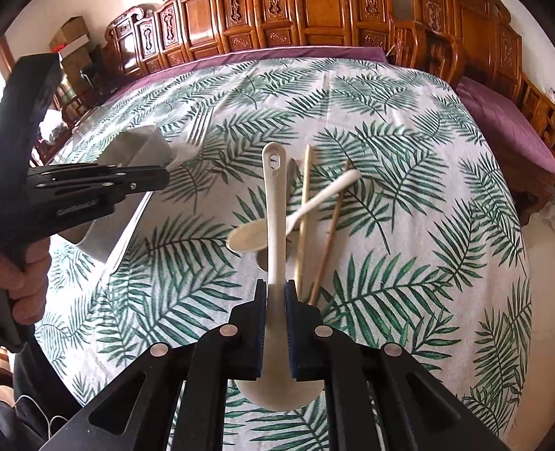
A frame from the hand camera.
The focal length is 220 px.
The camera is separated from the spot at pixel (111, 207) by 11.1cm.
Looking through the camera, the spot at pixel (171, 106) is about 42.1cm away.
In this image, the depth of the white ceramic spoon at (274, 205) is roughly 13.9cm.
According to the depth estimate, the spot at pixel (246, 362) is 6.6cm from the camera.
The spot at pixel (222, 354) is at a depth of 6.6cm.
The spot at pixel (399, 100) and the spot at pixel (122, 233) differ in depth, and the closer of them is the spot at pixel (122, 233).
